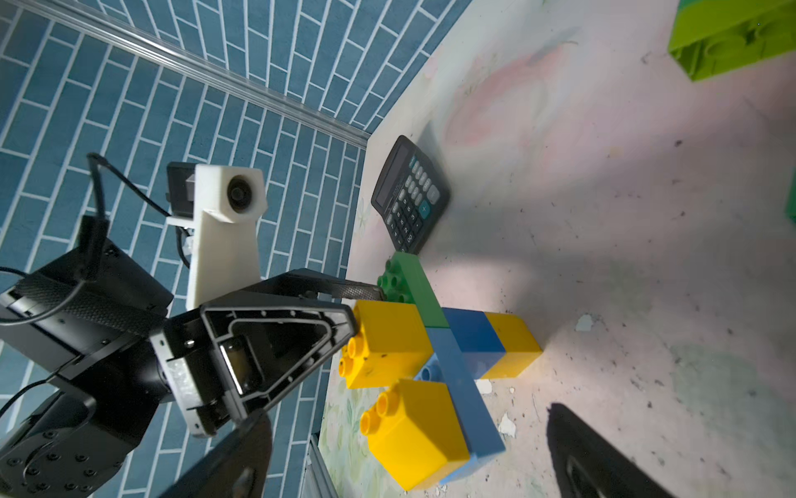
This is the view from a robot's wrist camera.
Q: Is the yellow prong @ (387,340) within 3 cm of the gripper's line of approach? (yes/no)
A: Yes
Q: If the gripper were to line up with the blue crossbar @ (464,388), would it shift left or right?
A: Right
Q: How much approach distance remains between the fingertips and the blue crossbar @ (464,388)?
A: Around 3.7 cm
Q: Tool tip moves 3 cm along its heading. Still short of the yellow prong @ (387,340) afterwards? (yes/no)
A: Yes
